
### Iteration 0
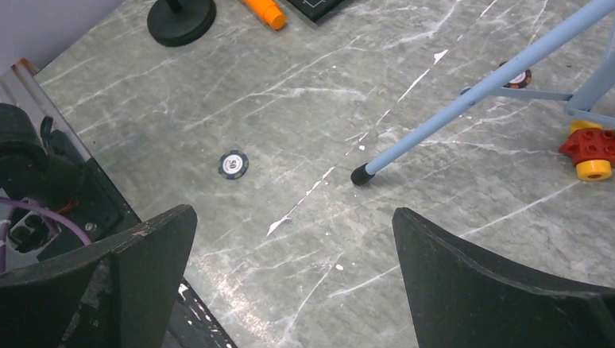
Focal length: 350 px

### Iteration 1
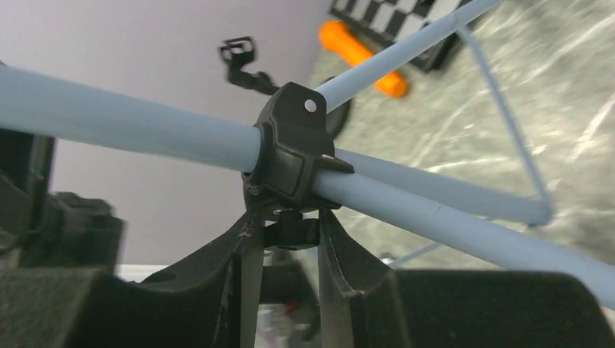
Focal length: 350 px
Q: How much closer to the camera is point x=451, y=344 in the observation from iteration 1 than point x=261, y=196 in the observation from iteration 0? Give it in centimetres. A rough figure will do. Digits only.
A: 39
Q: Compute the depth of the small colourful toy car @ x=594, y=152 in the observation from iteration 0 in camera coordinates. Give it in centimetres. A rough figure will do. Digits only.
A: 34
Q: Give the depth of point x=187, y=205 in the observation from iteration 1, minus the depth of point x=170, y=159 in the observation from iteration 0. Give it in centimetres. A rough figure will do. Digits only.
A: 32
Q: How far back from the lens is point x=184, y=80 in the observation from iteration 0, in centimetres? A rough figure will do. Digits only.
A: 51
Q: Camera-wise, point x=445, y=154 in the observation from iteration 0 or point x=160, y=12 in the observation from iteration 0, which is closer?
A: point x=445, y=154 in the observation from iteration 0
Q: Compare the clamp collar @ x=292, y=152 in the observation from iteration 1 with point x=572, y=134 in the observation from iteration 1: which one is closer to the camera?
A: clamp collar @ x=292, y=152 in the observation from iteration 1
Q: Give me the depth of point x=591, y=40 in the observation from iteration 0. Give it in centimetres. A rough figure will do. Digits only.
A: 41
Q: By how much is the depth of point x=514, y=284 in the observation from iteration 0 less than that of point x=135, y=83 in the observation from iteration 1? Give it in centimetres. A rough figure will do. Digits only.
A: 56
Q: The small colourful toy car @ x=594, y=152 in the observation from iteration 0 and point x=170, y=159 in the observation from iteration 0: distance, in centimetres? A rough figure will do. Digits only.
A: 48
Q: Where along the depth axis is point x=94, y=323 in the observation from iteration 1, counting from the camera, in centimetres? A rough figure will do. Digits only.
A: 3
